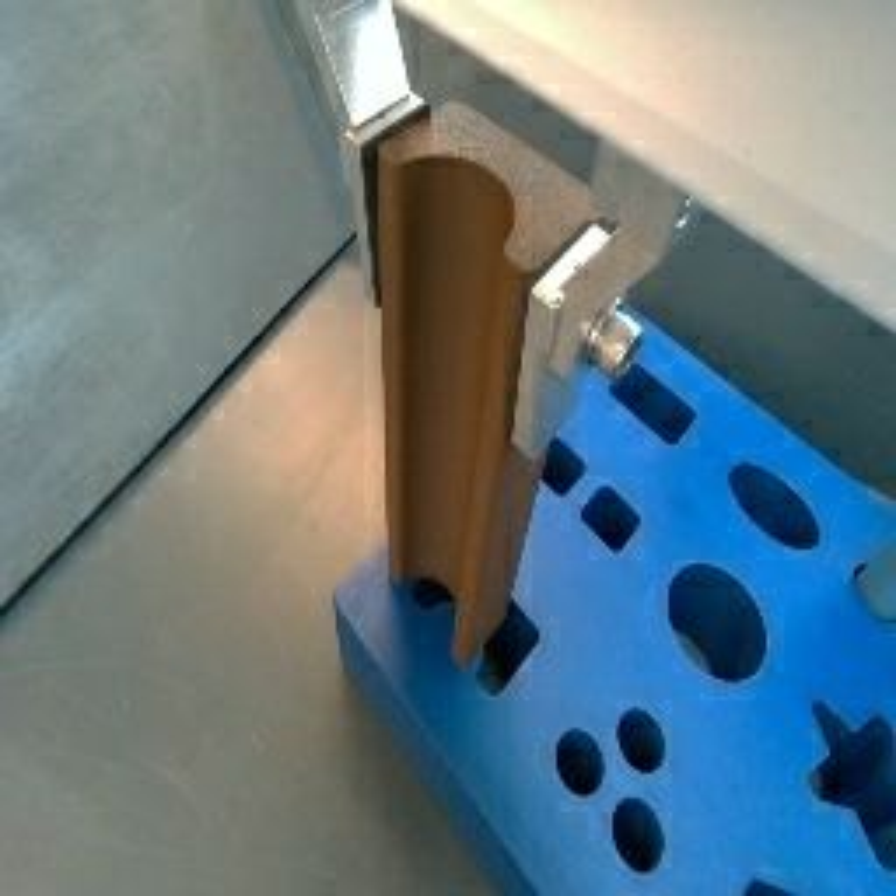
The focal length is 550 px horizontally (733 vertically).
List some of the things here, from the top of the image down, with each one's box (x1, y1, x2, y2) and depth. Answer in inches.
blue board with holes: [336, 322, 896, 896], 8.9 in
gray cylindrical peg: [854, 539, 896, 623], 9.5 in

